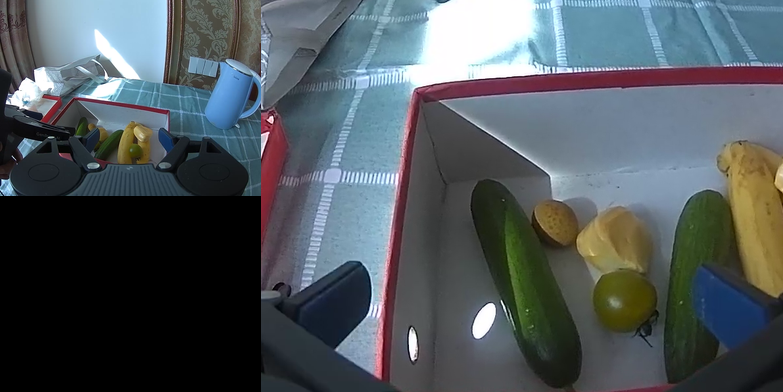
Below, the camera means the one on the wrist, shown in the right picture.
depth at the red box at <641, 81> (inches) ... 11
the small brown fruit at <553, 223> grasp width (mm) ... 28
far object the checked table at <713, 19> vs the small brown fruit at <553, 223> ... checked table
